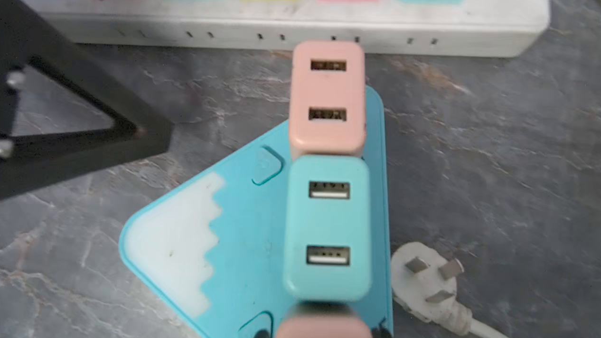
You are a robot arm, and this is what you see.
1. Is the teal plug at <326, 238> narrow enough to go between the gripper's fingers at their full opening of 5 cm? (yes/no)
Yes
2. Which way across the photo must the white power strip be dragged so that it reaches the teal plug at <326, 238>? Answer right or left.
Left
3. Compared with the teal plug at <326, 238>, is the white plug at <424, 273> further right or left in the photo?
Right
